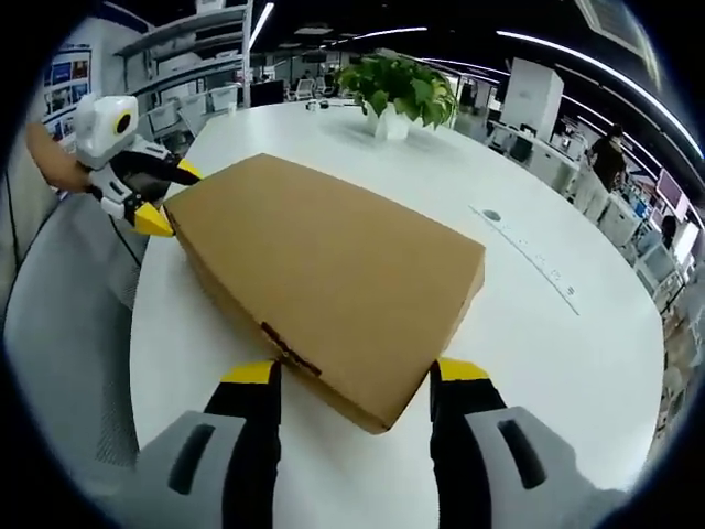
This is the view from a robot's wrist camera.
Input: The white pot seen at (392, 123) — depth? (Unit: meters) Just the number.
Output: 0.620
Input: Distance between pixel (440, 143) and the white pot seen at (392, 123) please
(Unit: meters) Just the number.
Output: 0.207
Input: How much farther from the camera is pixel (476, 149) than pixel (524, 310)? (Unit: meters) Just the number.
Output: 0.510
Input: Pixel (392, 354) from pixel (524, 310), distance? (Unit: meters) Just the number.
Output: 0.239
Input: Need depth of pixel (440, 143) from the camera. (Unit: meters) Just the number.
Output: 0.710
